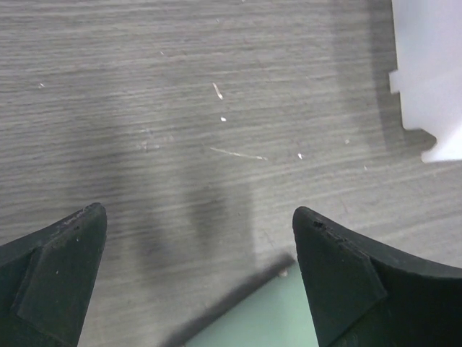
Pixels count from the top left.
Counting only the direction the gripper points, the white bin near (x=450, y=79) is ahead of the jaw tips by 6.9 cm.
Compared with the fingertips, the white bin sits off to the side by 14.0 cm right.
